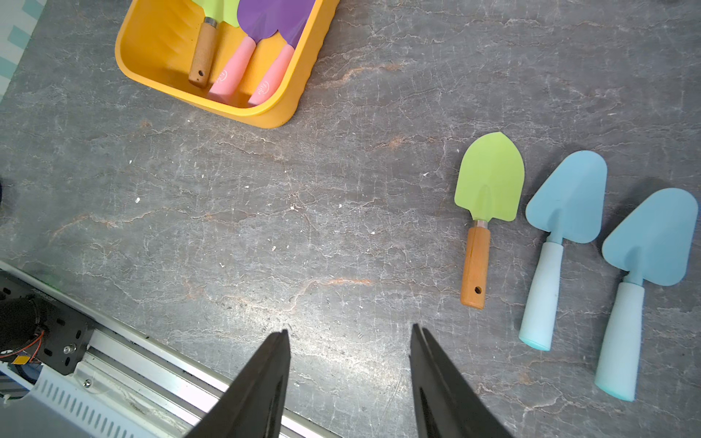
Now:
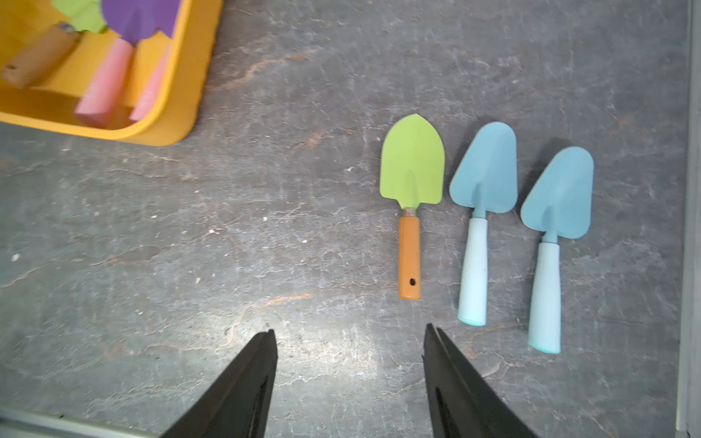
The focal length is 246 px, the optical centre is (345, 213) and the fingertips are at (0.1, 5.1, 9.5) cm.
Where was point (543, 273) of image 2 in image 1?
[621, 314]
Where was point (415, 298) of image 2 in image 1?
[478, 307]
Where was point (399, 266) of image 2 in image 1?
[464, 273]
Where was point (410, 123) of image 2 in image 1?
[492, 140]
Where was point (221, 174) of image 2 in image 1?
[308, 160]
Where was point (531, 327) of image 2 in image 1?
[600, 367]
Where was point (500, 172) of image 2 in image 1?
[584, 202]
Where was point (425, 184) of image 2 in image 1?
[499, 200]
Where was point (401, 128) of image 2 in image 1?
[482, 144]
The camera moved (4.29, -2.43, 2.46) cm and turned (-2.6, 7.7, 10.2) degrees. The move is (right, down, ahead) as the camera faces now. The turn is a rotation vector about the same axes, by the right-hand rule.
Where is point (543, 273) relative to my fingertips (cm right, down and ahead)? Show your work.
In image 1: (621, 314)
Lens distortion: small, but non-square pixels can throw off triangulation
Depth by eye ≈ 25.8 cm
Right of the camera ≈ 20.9 cm
Down from the camera ≈ 6.0 cm
From the fingertips = (right, down, depth) - fingertips = (20.9, 6.0, 25.8) - (0.1, 5.1, 9.5) = (20.8, 0.9, 16.3) cm
Would the fingertips close on that exact spot? no
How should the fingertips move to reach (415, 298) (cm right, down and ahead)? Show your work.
In image 1: (478, 307)
Lens distortion: small
Corrected for the turn = (478, 307) rotated by (2.6, -7.7, -10.2) degrees = (449, 269)
Disparity in x = 449 - 415 = 34 px
Pixels from centre = 449 - 345 = 104 px
Depth = (focal length · move right - pixels from centre · move ahead) / disparity = (246 · 4.29 - 104 · 2.46) / 34 = (1055.34 - 255.84) / 34 = 799.5 / 34 = 23.5 cm
Right of the camera ≈ 6.8 cm
Down from the camera ≈ 7.7 cm
From the fingertips = (right, down, depth) - fingertips = (6.8, 7.7, 23.5) - (0.1, 5.1, 9.5) = (6.7, 2.6, 14.0) cm
Would the fingertips close on that exact spot? no
